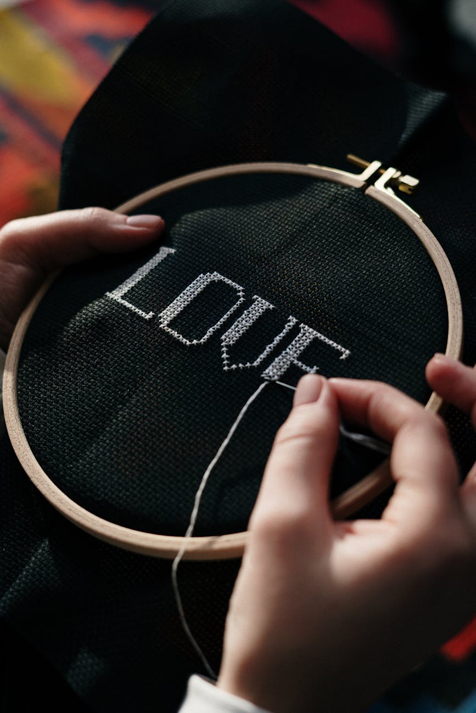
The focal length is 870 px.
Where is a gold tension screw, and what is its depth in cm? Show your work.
Location: (395, 179)
Opposite edges: (346, 156), (415, 187)
Size in pixels = √((415 − 346)² + (187 − 156)²) = 76 px
Real size ≈ 3.2 cm
Depth = focal length × real size / size in pixels = 870 × 3.2 / 76 = 36.6 cm
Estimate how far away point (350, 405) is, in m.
0.301
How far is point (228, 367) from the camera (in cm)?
32.7
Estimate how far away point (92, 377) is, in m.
0.339
